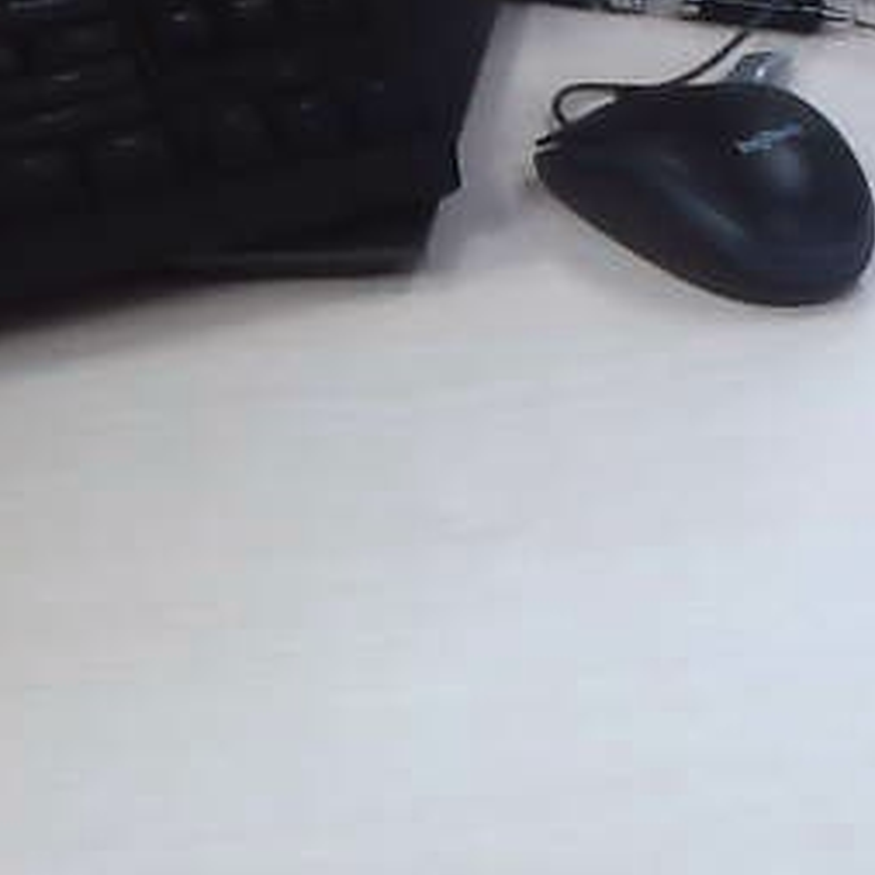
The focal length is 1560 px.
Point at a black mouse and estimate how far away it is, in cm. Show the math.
Position in the image: (724, 181)
Endpoints: (558, 193), (869, 193)
Size in pixels = 869 - 558 = 311 px
Physical size ~ 8.7 cm
Depth = focal length * physical size / size in pixels = 1560 * 8.7 / 311 = 43.6 cm
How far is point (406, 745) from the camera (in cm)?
28.6
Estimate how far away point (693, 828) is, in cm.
26.8
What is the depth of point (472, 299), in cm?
41.1
